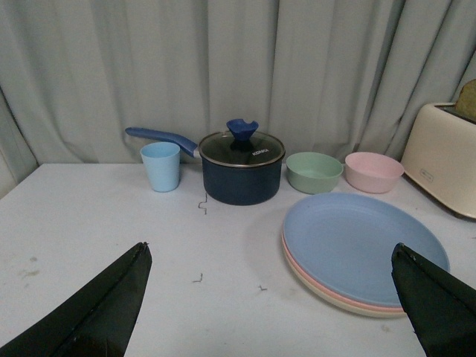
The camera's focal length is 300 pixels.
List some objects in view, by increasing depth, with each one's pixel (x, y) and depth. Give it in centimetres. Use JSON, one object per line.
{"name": "blue oval plate", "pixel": [346, 242], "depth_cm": 47.0}
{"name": "light blue cup", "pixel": [161, 160], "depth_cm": 56.1}
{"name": "dark blue saucepan", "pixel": [210, 151], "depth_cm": 56.5}
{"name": "bread slice", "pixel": [465, 104], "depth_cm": 57.0}
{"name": "cream toaster", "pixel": [439, 153], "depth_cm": 57.9}
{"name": "gray curtain", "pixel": [336, 78], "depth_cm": 60.5}
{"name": "gray curtain", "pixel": [17, 161], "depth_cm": 62.6}
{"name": "green bowl", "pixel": [309, 172], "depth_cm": 68.6}
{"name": "pink bowl", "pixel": [371, 172], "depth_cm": 68.6}

